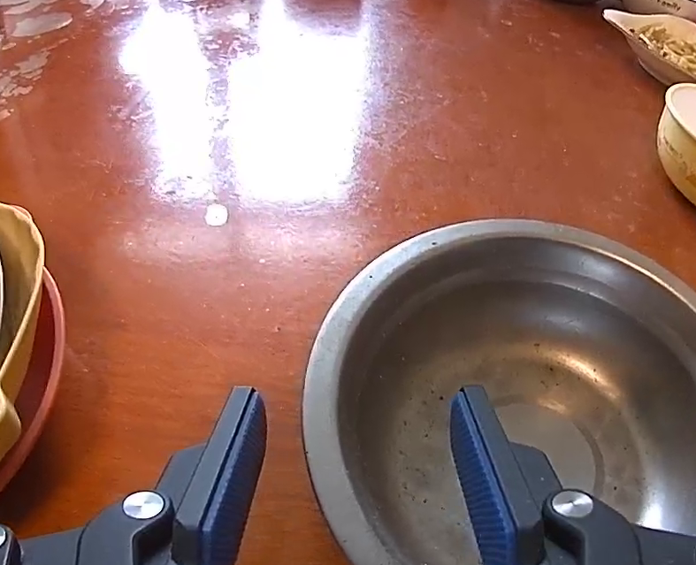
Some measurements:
- range to the spot at pixel (472, 104) (centimetres): 32.9
- the spot at pixel (239, 300) z distance from camera (centimetres): 21.0
- camera distance the spot at pixel (417, 55) minus the spot at pixel (670, 246) (centimetres): 12.7
- real distance the spot at pixel (417, 55) to the spot at pixel (472, 104) (centimetres): 7.6
- depth of the spot at pixel (489, 537) (centimetres): 8.3
